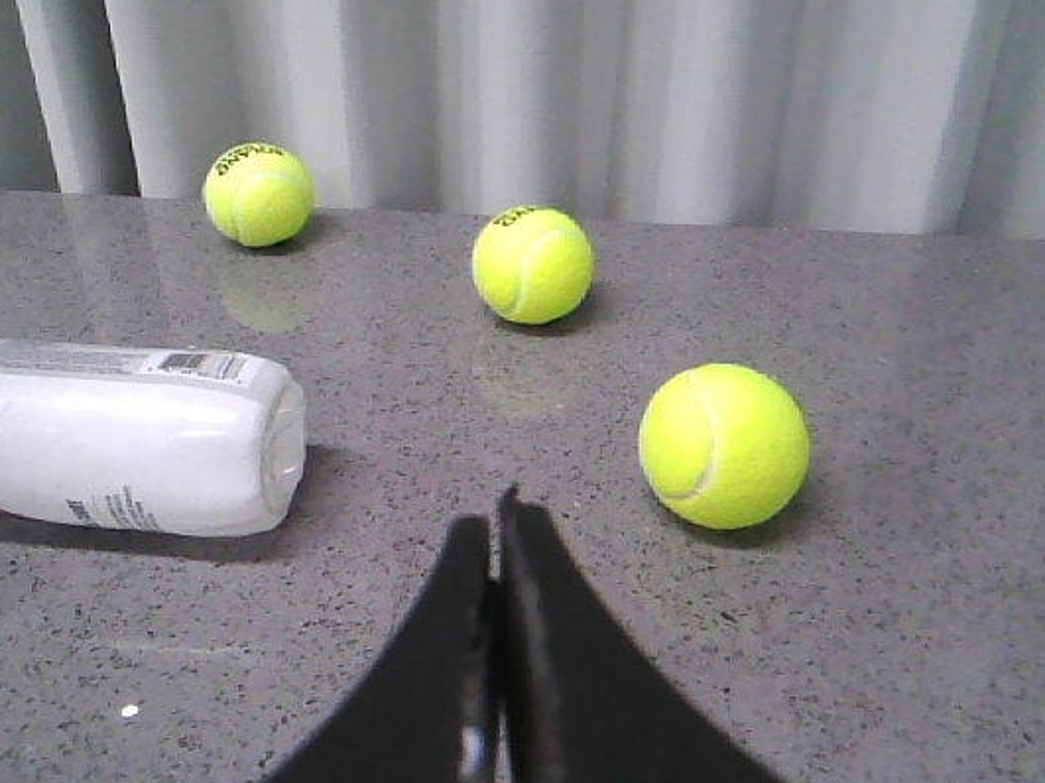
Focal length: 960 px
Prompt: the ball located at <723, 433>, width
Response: approximately 6.6 cm

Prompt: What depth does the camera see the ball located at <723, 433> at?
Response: approximately 36.6 cm

